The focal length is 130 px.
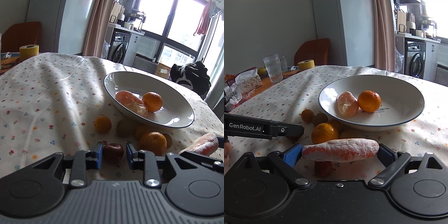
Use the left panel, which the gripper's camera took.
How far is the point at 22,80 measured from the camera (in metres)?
0.248

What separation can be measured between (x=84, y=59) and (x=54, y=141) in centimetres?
39.3

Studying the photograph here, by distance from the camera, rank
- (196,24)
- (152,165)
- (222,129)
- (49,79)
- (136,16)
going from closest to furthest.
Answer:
1. (152,165)
2. (49,79)
3. (222,129)
4. (196,24)
5. (136,16)

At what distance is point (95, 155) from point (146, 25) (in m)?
3.006

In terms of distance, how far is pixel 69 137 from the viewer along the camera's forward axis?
16.6 centimetres

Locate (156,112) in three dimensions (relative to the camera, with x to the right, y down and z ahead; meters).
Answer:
(0.096, 0.002, 0.262)

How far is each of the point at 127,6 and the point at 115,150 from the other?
3.044m

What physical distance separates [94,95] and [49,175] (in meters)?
0.213

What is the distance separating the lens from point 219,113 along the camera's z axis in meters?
0.905

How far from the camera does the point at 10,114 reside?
0.165 meters

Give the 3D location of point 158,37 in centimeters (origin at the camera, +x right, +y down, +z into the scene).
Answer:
(98.1, -159.3, 227.2)

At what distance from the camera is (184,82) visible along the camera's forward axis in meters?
1.063

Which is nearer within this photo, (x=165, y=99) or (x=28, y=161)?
(x=28, y=161)

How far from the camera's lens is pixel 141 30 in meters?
2.343

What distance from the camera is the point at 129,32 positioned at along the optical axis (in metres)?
1.782

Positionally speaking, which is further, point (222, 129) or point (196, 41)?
point (196, 41)

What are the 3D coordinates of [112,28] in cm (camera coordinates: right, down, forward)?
(-0.3, -101.9, 132.9)

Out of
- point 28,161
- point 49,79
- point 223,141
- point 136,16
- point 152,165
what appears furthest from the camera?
point 136,16

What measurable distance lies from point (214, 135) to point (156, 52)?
2813mm

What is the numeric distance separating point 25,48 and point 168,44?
2.701 meters

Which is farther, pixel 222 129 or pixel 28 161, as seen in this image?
pixel 222 129

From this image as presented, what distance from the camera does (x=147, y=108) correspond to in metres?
0.243

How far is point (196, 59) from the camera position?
206.6 cm
